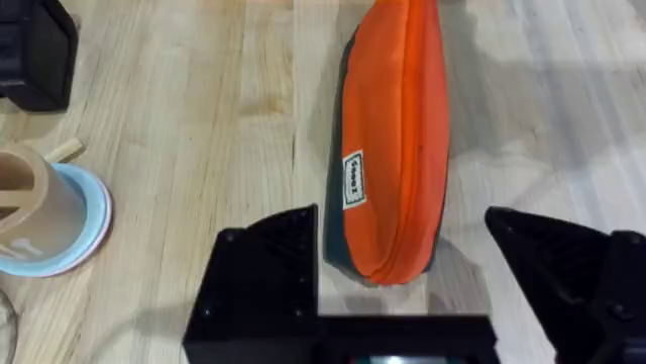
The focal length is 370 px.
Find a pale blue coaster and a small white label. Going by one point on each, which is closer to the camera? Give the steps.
Pale blue coaster: pixel (86, 185), depth ≈ 26.2 cm
Small white label: pixel (355, 197), depth ≈ 23.4 cm
Compare the depths: 23.4 < 26.2
Closer: small white label
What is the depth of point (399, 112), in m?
0.205
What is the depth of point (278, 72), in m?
0.328
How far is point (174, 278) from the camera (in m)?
0.256
